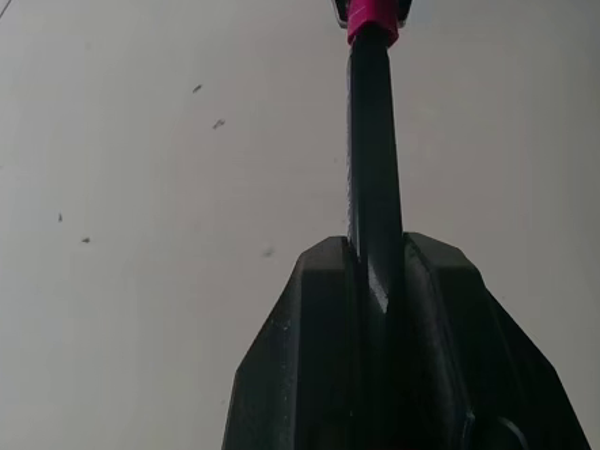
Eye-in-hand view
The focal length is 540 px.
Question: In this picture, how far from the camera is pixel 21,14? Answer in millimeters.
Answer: 321 millimeters

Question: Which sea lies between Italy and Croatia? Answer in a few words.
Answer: The Adriatic Sea

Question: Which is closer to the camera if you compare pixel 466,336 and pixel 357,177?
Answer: pixel 466,336

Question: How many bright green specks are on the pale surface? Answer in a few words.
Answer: The specks are dark, not bright green.

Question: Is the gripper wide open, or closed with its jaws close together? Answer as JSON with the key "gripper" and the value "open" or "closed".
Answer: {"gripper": "closed"}

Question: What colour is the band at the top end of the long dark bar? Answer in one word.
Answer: Pink

